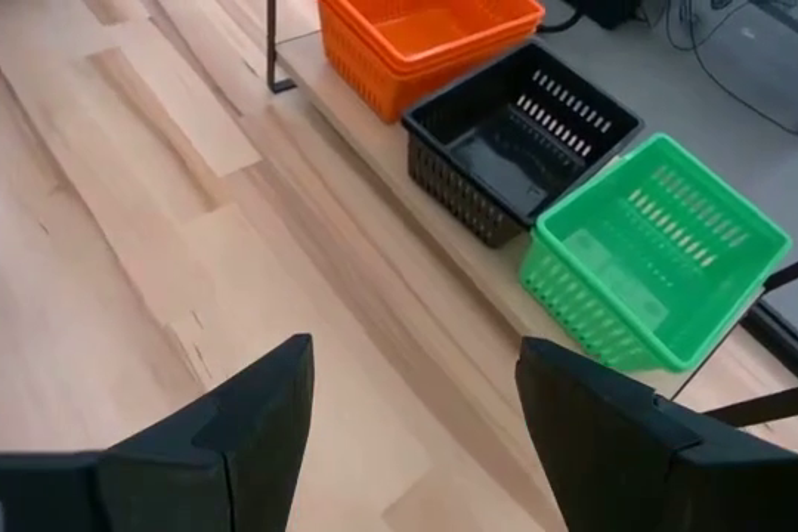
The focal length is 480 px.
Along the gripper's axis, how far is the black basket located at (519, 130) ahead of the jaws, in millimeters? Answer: 324 millimeters
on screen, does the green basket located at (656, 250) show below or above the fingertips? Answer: Above
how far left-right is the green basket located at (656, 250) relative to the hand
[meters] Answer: Right 0.205 meters
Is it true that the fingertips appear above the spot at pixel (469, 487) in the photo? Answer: Yes
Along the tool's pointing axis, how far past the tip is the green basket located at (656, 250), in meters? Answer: 0.257 meters
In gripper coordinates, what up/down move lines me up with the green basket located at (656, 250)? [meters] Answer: Down 0.061 meters
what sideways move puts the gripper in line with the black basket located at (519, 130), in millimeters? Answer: Right 108 millimeters
